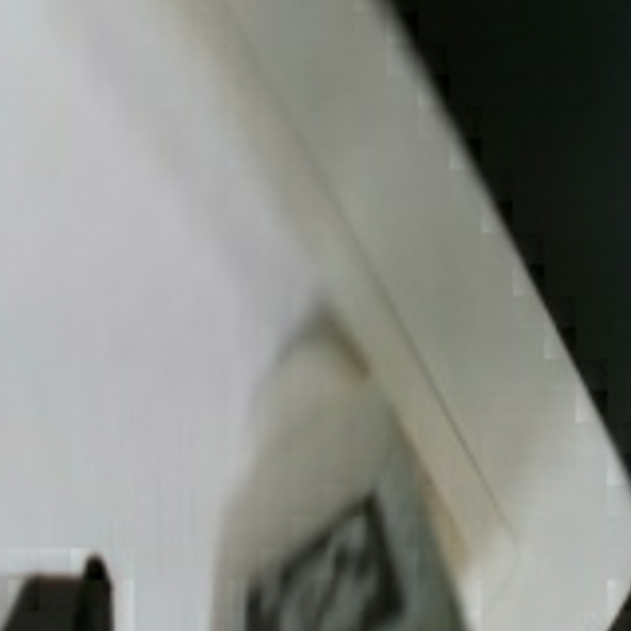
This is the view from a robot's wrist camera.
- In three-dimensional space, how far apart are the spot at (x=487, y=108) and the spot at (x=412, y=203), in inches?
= 1.3
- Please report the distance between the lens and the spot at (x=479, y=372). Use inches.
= 4.5
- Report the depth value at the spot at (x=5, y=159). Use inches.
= 4.9
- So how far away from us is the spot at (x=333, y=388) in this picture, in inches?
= 5.3
